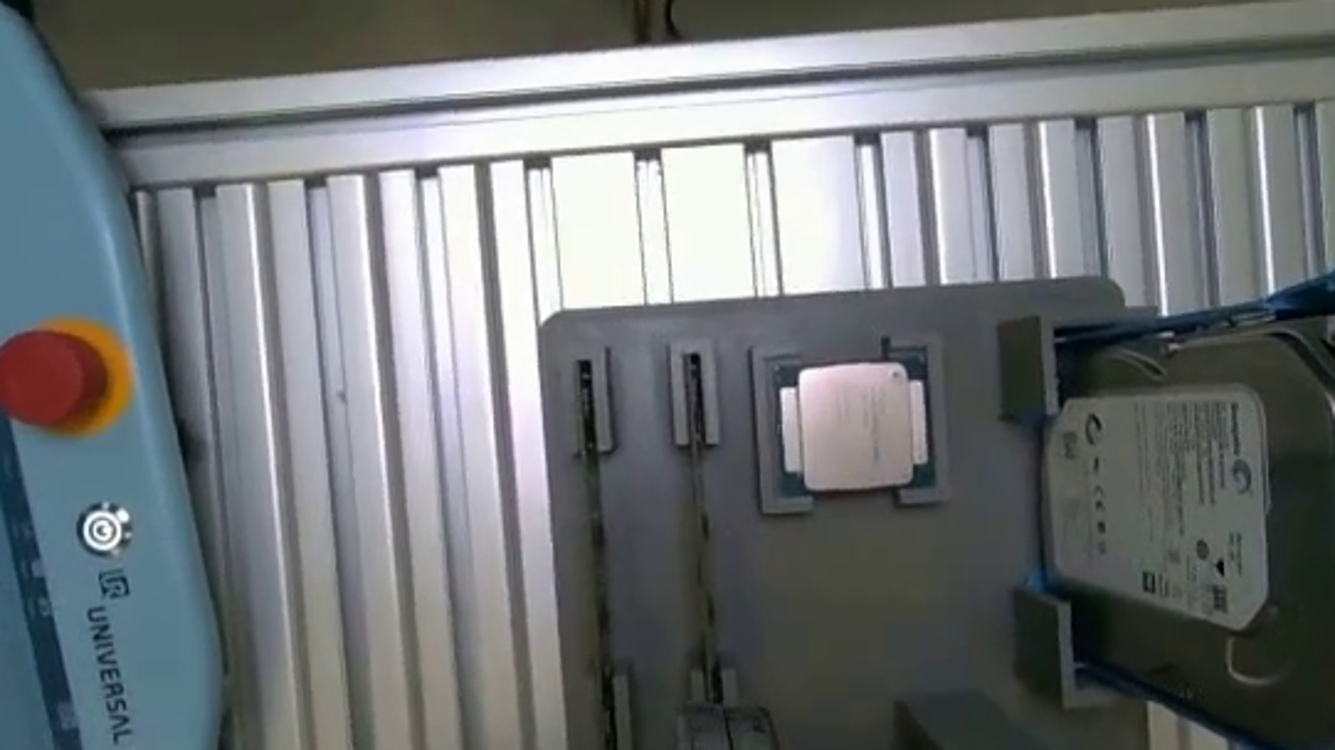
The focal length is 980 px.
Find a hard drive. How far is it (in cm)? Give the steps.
Position in the image: (1247, 571)
Edge pixels: (1242, 321), (1242, 736)
Apparent span = 736 - 321 = 415 px
True span ~ 10.1 cm
Depth = focal length * true span / apparent span = 980 * 10.1 / 415 = 23.9 cm
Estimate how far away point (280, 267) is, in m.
0.348
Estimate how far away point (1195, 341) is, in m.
0.247
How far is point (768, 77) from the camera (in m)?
0.349
